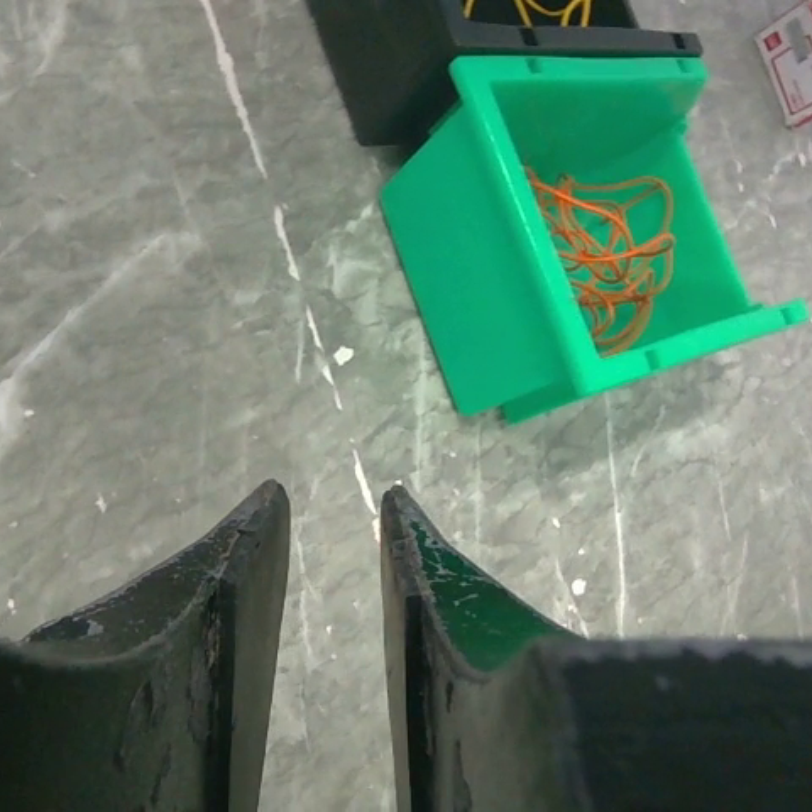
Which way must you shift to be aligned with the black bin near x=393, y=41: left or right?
Right
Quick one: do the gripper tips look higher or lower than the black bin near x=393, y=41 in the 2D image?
Lower
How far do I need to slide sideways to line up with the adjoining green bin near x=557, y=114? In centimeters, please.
8.1 cm right
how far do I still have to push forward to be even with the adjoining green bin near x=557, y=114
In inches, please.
~7.6 in
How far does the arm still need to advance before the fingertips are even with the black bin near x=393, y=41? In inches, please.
~7.7 in
